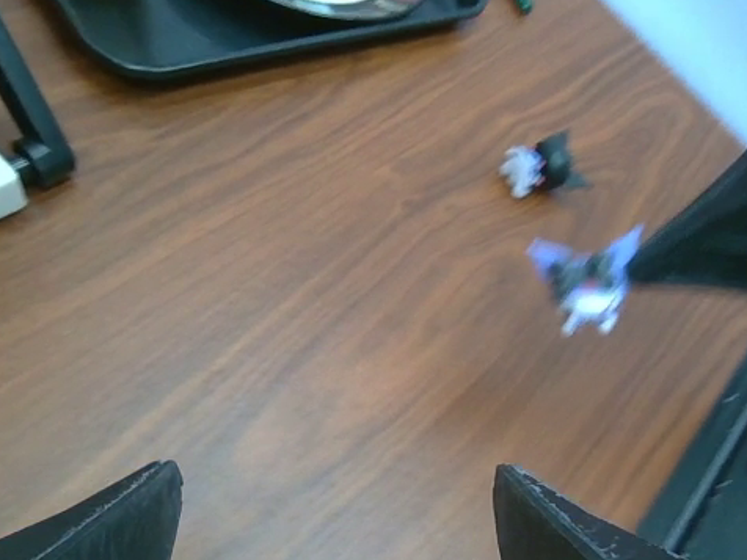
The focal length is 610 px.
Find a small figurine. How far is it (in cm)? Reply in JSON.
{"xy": [542, 168], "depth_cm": 44.4}
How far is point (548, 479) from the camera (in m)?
0.370
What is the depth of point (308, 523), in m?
0.309
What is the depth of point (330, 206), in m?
0.392
